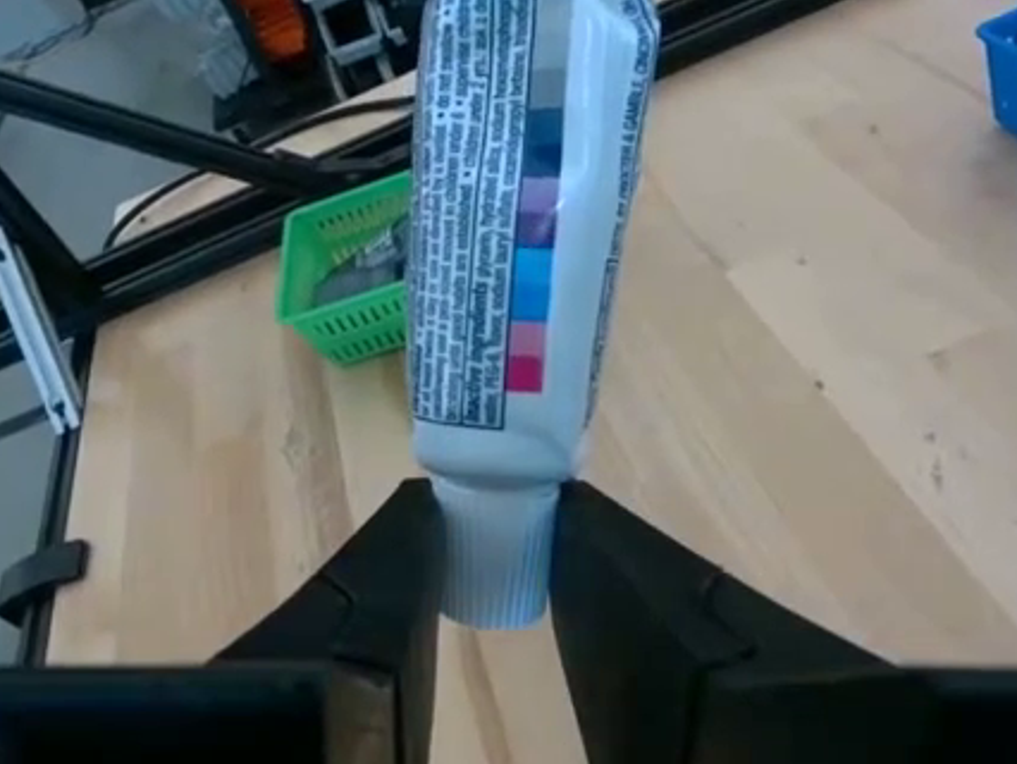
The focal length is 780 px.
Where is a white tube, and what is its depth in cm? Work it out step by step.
Pixel: (516, 206)
Endpoints: (406, 268), (612, 292)
Size in the image = √((612 - 406)² + (292 - 268)²) = 207 px
Actual size ≈ 2.4 cm
Distance = focal length · actual size / size in the image = 780 · 2.4 / 207 = 9.0 cm
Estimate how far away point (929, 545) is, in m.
0.299
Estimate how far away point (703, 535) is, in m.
0.334
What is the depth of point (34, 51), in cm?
461.9
